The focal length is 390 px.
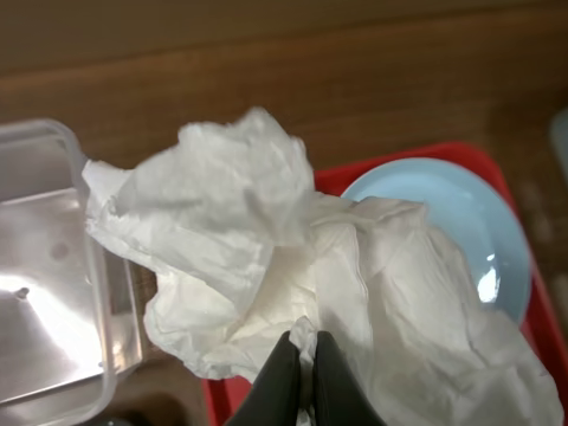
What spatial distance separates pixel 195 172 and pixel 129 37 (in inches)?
12.03

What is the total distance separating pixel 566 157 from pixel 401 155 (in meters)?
0.165

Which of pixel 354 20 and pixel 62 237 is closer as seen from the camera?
pixel 62 237

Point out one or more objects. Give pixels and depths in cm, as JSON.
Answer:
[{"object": "crumpled white tissue", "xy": [275, 237], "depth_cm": 12.6}]

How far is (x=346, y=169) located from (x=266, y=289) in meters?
0.230

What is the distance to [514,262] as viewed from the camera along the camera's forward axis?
321mm

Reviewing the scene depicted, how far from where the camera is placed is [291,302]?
0.123 meters

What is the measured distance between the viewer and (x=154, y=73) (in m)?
0.363

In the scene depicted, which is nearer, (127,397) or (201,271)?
(201,271)

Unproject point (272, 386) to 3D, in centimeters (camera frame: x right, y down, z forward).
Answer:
(-0.2, 3.0, 6.6)

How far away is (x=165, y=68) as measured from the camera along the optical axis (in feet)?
1.197

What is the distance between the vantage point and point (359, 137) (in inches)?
14.05

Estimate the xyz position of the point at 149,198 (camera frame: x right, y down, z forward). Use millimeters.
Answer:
(-43, -5, 126)

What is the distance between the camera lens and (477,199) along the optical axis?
33.7 centimetres

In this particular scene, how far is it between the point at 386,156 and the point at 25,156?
10.97 inches

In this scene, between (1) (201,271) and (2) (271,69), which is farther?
(2) (271,69)

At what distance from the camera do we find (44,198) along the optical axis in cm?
33.8

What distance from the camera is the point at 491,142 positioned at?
0.360 m
